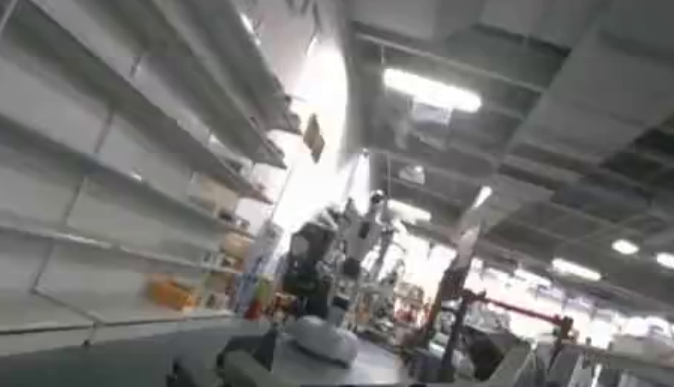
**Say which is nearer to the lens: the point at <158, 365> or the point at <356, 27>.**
point at <158, 365>

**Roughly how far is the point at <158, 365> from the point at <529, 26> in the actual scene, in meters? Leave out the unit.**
4.26

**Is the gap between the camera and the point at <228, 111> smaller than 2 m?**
no

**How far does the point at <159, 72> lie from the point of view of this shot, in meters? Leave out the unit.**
2.47

